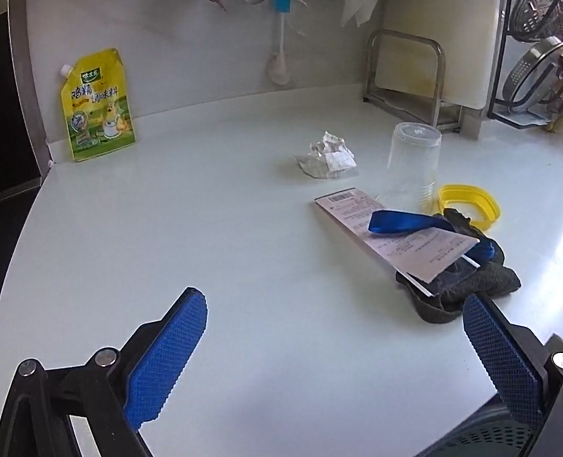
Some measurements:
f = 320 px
Of the blue ribbon seen at 409,222 and the yellow seasoning pouch seen at 98,105, which has the smaller depth? -> blue ribbon
which is deeper the cutting-board rack seen at 409,77 or the crumpled white paper seen at 328,155 -> cutting-board rack
How far is the yellow seasoning pouch seen at 98,105 located from the blue ribbon seen at 409,222 in millimeters? -> 513
Can you tell how far the white counter seen at 179,244 is from the camera in millimeters? -> 307
Tell me the depth offset from pixel 215,439 to pixel 99,10. I need it in millimeters. -> 212
Report the depth value at the dark grey cloth seen at 461,286. I need it in millimeters. -> 212
